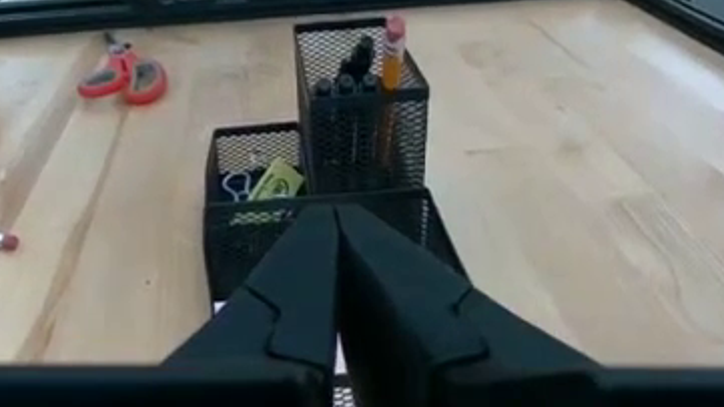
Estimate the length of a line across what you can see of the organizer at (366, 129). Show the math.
Physical size ≈ 5.3 cm
Edges: (301, 110), (427, 99)
Size in pixels = √((427 − 301)² + (110 − 99)²) = 126 px
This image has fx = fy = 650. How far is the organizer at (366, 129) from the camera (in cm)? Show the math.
Depth = focal length × physical size ÷ size in pixels = 650 × 5.3 ÷ 126 = 27.3 cm
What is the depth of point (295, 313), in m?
0.067
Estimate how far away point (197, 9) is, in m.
0.678
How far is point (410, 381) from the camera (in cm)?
6.4
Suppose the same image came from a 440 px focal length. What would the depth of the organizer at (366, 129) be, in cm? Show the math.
Depth = focal length × physical size ÷ size in pixels = 440 × 5.3 ÷ 126 = 18.5 cm
